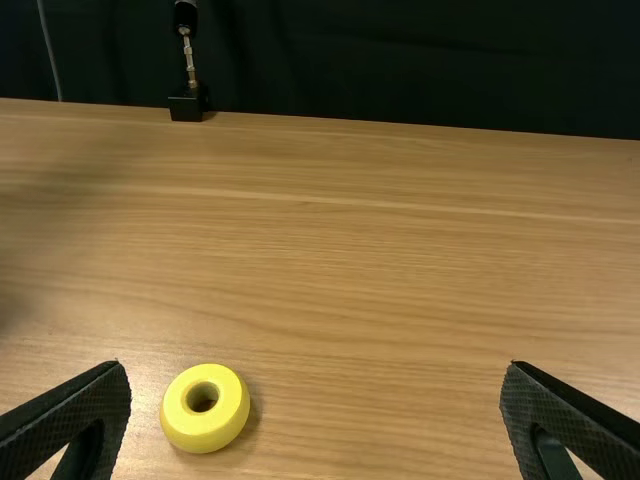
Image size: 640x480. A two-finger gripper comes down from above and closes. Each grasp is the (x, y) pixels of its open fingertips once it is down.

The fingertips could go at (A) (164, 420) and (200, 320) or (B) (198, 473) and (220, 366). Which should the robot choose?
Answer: B

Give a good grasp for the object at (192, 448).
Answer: [[144, 439], [266, 392]]

